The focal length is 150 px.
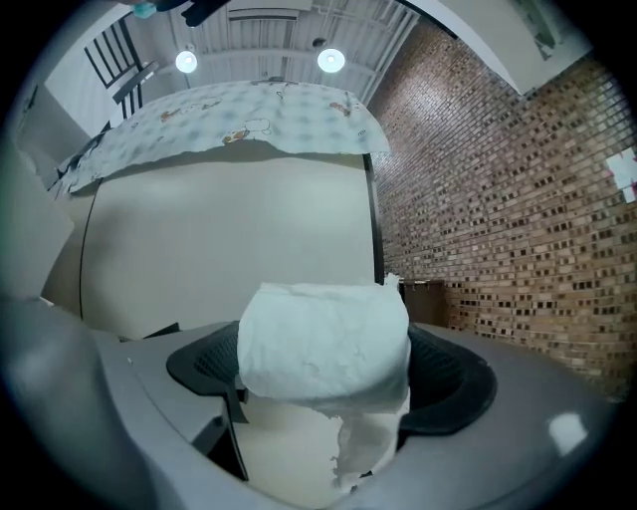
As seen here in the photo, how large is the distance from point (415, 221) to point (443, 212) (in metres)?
0.461

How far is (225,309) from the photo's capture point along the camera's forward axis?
0.767 ft

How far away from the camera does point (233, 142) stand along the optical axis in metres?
0.283

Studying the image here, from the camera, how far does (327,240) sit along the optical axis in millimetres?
293

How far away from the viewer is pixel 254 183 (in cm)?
28.1

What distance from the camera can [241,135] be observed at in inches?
9.73

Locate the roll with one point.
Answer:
(323, 343)

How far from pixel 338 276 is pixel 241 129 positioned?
382mm

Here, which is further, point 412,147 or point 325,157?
point 412,147

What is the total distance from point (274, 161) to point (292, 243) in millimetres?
195

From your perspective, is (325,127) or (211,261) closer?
(211,261)

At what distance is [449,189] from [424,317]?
1372 mm

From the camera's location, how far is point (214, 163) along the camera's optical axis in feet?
0.882

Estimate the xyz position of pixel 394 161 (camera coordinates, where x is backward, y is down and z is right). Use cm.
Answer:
(-208.1, -149.3, 120.7)

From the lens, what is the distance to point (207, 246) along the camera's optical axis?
24.4 cm

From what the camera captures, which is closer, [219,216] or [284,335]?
[284,335]

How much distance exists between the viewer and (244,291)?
247 millimetres

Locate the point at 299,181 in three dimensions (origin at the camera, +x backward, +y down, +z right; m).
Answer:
(-0.301, -0.153, -0.047)
